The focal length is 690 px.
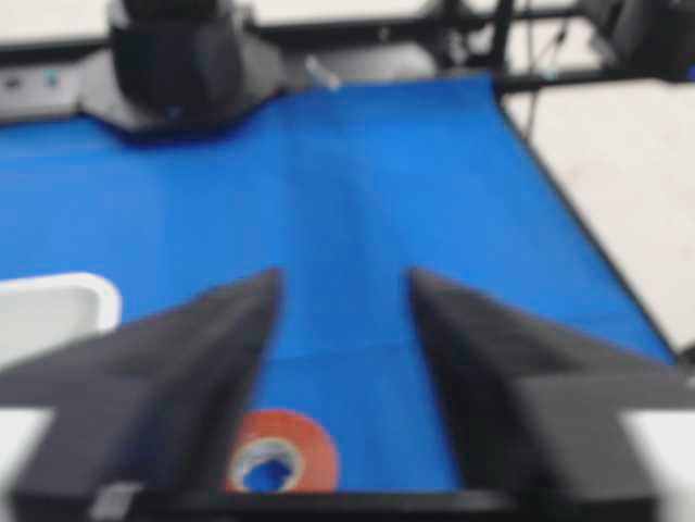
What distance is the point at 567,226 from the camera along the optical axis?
55.2 cm

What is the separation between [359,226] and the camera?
551 mm

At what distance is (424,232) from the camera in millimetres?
545

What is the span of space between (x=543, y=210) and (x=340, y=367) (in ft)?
0.768

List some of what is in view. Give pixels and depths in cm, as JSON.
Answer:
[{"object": "tape", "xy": [283, 456], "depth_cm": 12.6}, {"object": "case", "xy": [61, 311], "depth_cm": 45.6}]

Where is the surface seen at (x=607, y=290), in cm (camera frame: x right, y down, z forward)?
(19.6, 2.5, 49.7)

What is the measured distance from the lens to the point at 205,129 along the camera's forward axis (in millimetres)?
647

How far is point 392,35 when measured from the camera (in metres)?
0.816

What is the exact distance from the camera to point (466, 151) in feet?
2.079

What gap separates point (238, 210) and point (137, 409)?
0.498 m

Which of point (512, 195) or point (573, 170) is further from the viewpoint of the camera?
point (573, 170)

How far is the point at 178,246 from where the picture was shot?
53.1 centimetres

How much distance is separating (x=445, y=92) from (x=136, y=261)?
0.373 metres

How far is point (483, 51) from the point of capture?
30.73 inches

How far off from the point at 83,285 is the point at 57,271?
0.077m

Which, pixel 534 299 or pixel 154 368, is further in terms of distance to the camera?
pixel 534 299

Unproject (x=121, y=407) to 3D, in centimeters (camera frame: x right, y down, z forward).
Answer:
(-2.3, 1.6, 7.3)

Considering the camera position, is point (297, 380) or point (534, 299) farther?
point (534, 299)
